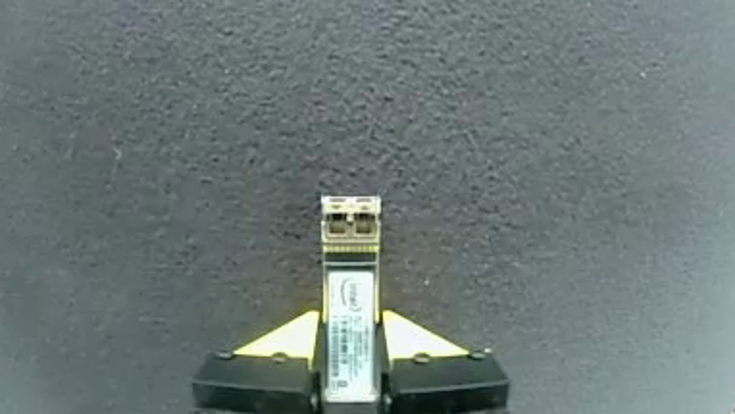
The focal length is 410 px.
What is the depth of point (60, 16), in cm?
9.8
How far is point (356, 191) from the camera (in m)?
0.101
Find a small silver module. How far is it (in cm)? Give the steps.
Location: (351, 216)
Endpoints: (324, 299), (378, 299)
Size in pixels = 378 − 324 = 54 px
Actual size ≈ 1.4 cm
Distance = focal length × actual size ÷ size in pixels = 410 × 1.4 ÷ 54 = 10.6 cm
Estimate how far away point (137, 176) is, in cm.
9.9
